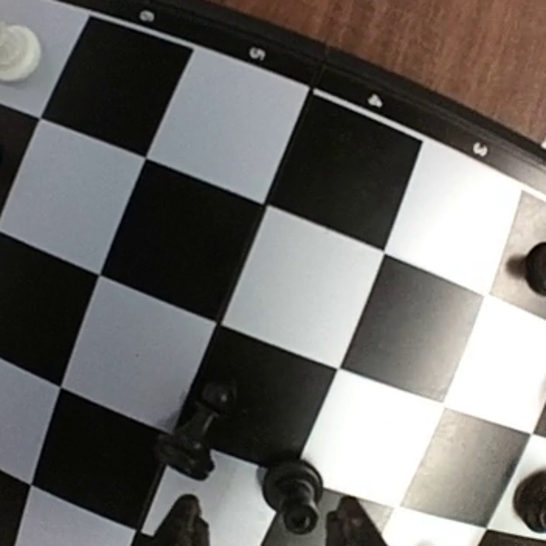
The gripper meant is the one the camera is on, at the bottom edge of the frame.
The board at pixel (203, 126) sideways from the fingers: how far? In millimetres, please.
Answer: 16 millimetres to the left
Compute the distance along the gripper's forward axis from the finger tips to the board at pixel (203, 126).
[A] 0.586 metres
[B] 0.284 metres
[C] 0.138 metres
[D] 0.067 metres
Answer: D
